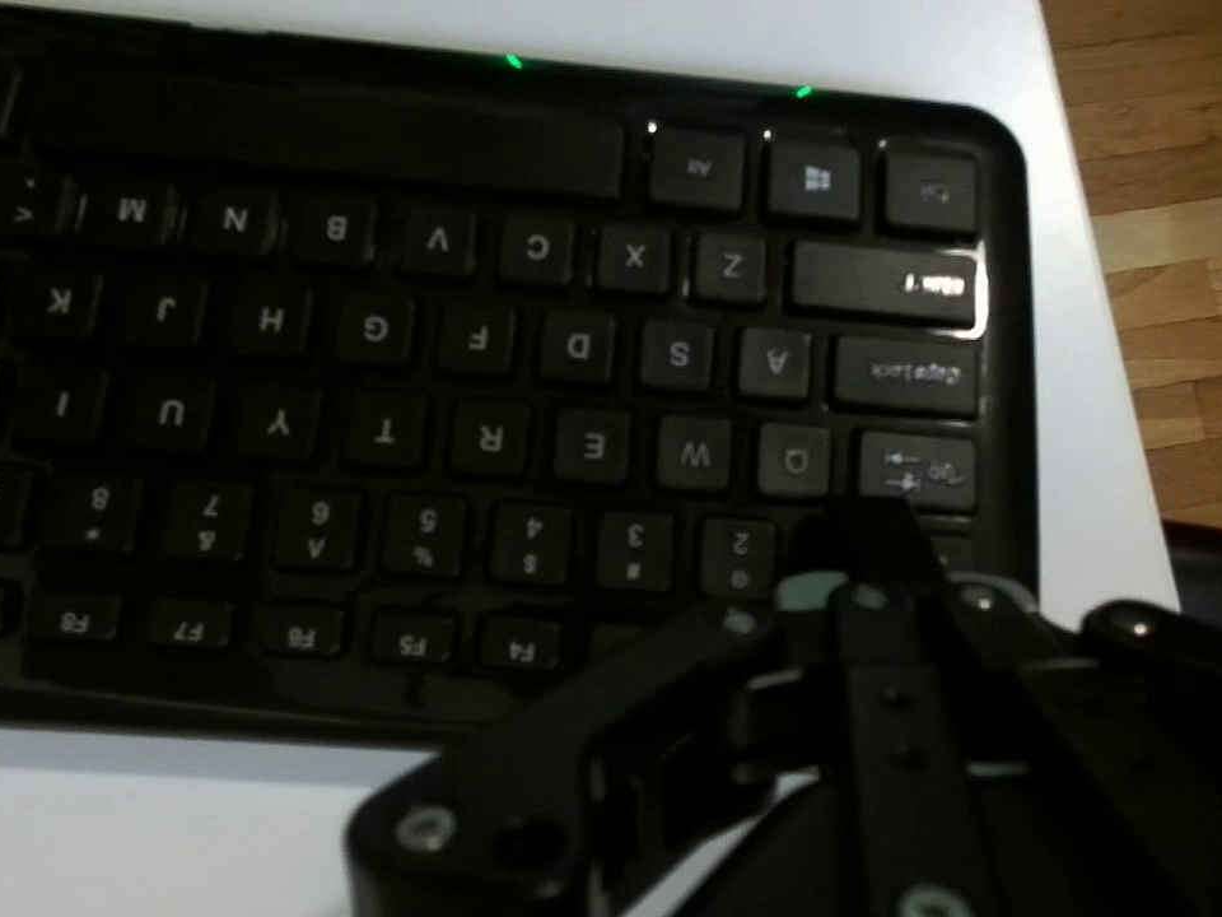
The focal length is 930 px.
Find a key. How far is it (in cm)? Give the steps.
Position in the image: (208, 507)
Edges: (167, 517), (247, 525)
Apparent span = √((247 - 167)² + (525 - 517)²) = 80 px
True span ≈ 1.4 cm
Distance from the camera = focal length · true span / apparent span = 930 · 1.4 / 80 = 16.3 cm
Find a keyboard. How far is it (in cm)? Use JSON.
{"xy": [400, 345], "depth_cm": 17.4}
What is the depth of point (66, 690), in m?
0.160
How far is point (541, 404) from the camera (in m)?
0.176
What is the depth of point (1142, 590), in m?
0.199
